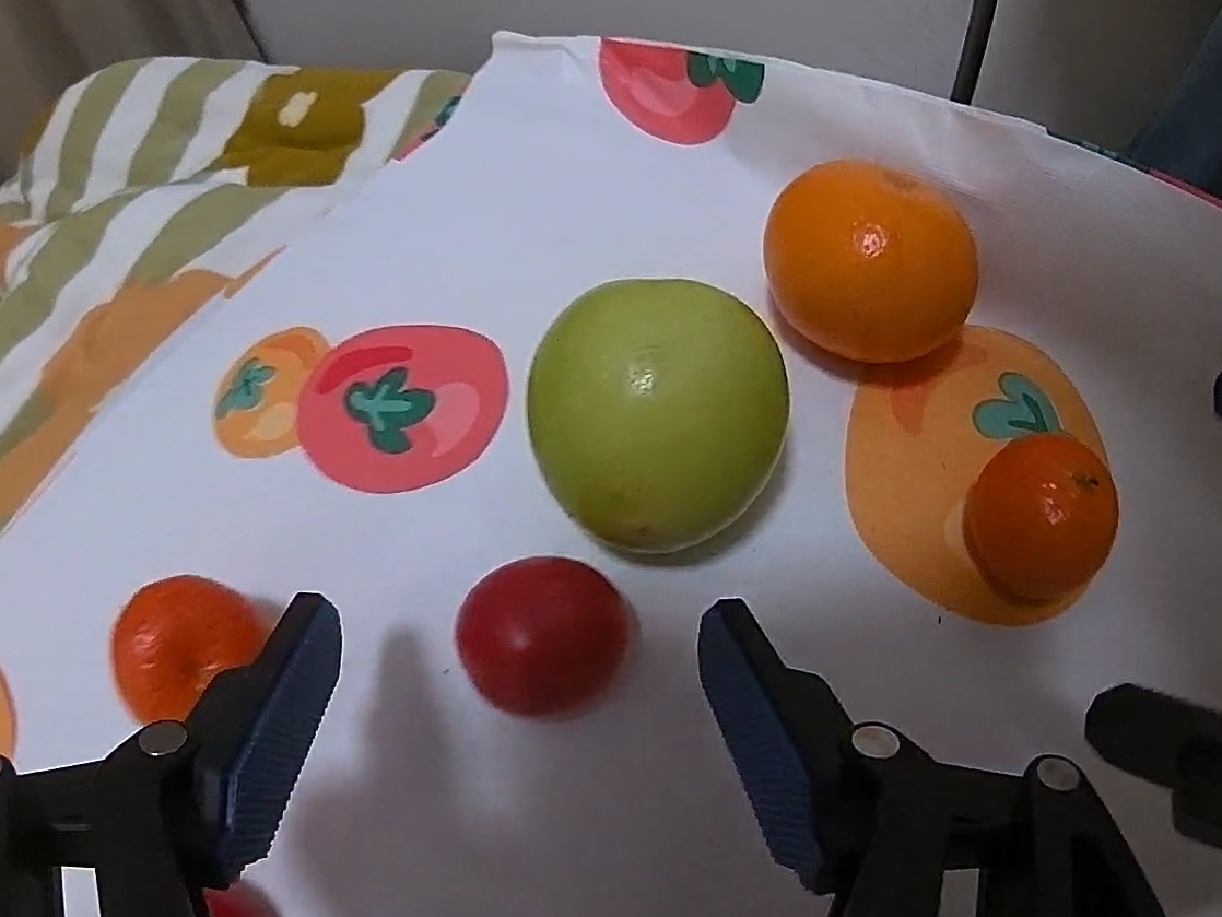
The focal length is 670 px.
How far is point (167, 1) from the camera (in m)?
0.927
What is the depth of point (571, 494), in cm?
12.9
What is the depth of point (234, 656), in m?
0.124
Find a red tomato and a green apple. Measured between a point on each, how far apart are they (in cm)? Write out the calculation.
Red tomato: at (539, 635), depth ≈ 11.7 cm
Green apple: at (657, 416), depth ≈ 11.7 cm
Offset across the image ≈ 4.4 cm
Depth offset = 11.7 - 11.7 = 0.0 cm
Total distance = sqrt(offset across the image^2 + depth offset^2) = sqrt(4.4^2 + 0.0^2) = 4.4 cm
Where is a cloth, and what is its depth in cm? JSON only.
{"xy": [418, 859], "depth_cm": 11.7}
